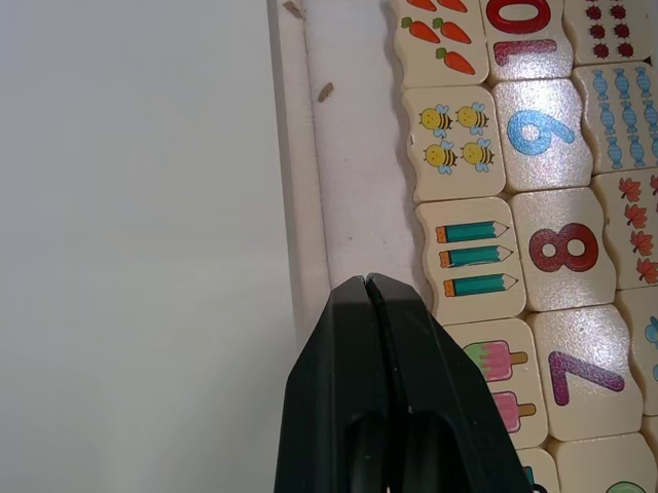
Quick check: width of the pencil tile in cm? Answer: I'd estimate 2.8 centimetres.
